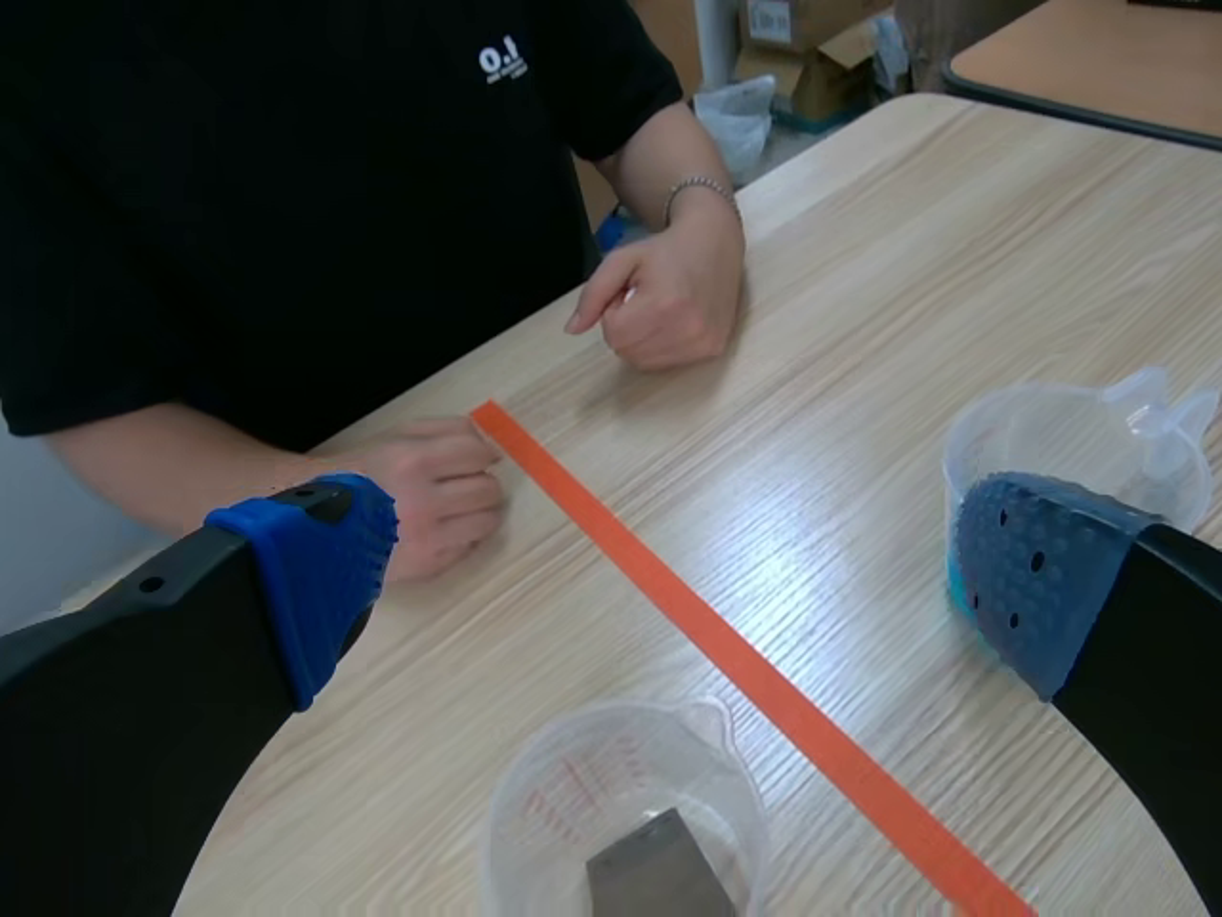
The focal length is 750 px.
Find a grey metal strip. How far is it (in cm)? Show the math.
Pixel: (661, 872)
Endpoints: (587, 862), (707, 862)
Span in the image = 707 - 587 = 120 px
Actual span ≈ 4.9 cm
Depth = focal length × actual span / span in the image = 750 × 4.9 / 120 = 30.6 cm
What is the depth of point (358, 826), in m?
0.348
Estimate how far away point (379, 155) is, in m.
0.499
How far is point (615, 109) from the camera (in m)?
0.631
